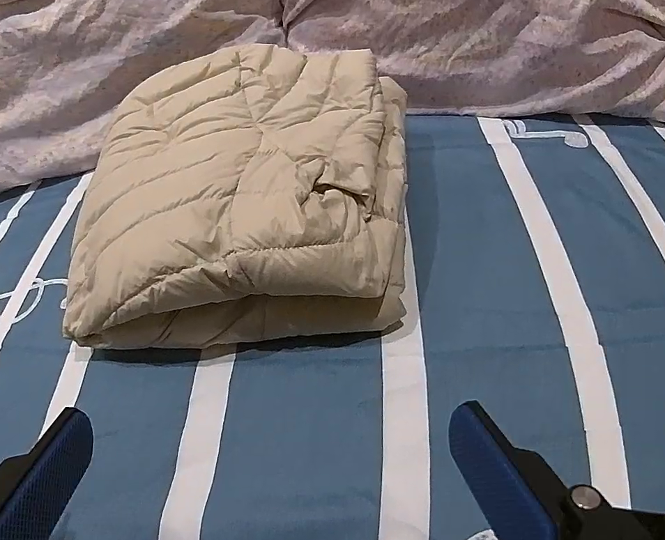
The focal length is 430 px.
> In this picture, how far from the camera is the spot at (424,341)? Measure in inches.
11.2
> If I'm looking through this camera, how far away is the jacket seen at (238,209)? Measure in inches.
10.4
